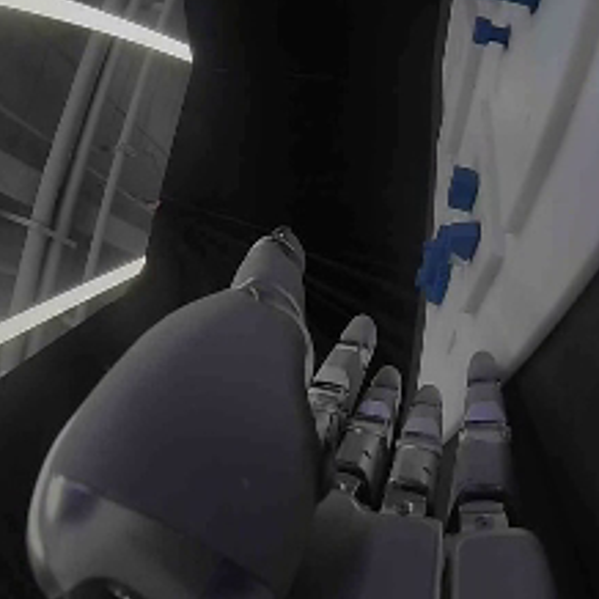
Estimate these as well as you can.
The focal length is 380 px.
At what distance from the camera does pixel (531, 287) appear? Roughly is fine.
13 centimeters.
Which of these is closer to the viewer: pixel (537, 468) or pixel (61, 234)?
Pixel (537, 468).
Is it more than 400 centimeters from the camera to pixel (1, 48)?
No.
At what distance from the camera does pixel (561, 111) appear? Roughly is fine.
10 centimeters.
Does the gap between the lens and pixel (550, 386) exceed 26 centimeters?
No.
